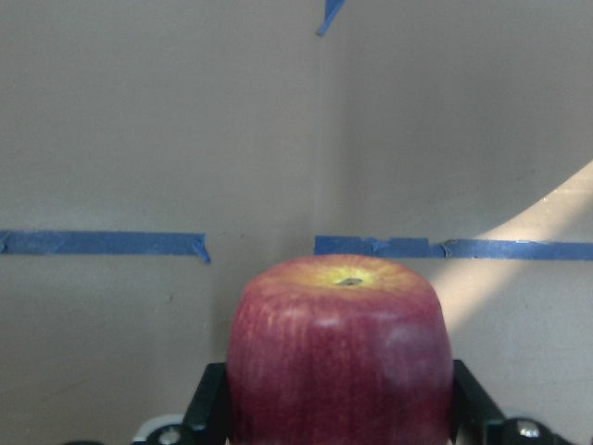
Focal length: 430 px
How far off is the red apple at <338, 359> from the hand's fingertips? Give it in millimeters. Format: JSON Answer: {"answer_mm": 42}
